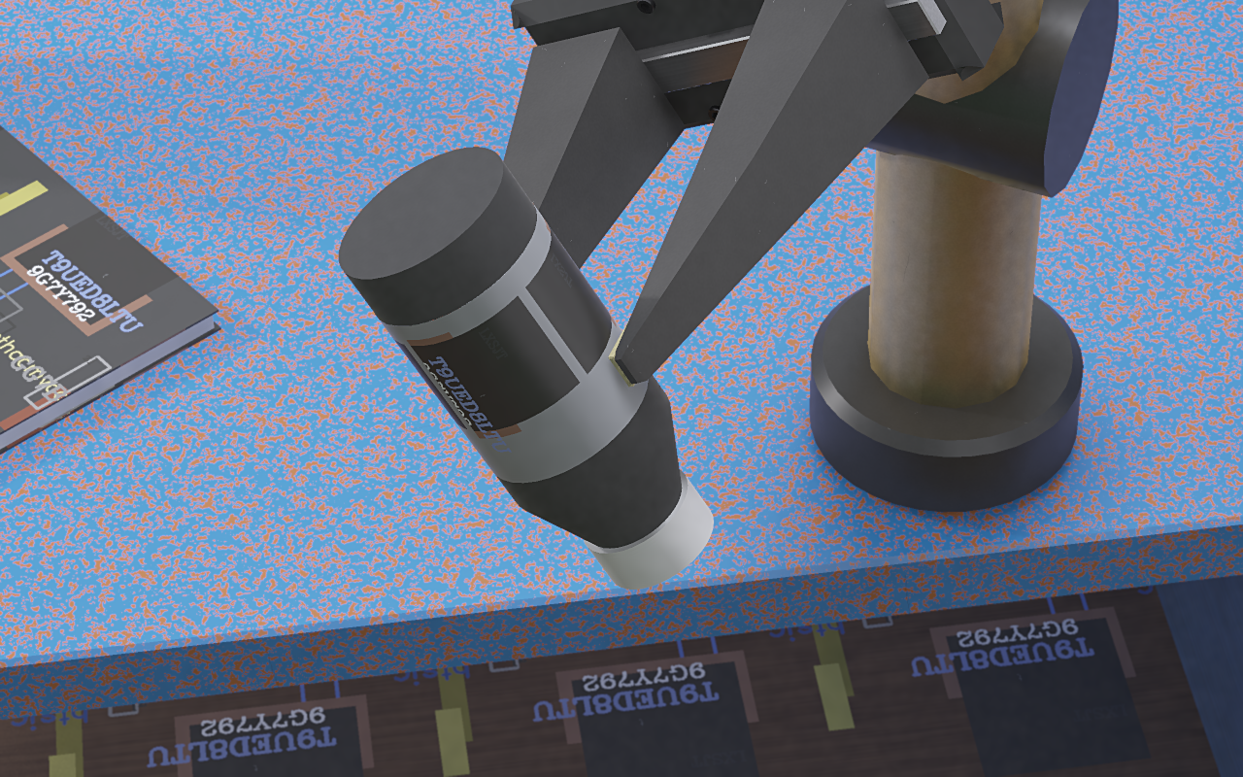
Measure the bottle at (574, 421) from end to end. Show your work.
True size ≈ 11.9 cm
Edges: (395, 179), (682, 568)
Size in pixels = √((682 − 395)² + (568 − 179)²) = 483 px
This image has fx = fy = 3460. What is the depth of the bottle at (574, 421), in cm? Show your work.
Distance = focal length × true size / size in pixels = 3460 × 11.9 / 483 = 85.2 cm
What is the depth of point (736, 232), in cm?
83.2
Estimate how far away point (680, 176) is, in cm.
133.3
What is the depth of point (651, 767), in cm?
212.7
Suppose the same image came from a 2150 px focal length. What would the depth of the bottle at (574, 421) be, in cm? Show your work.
Distance = focal length × true size / size in pixels = 2150 × 11.9 / 483 = 53.0 cm
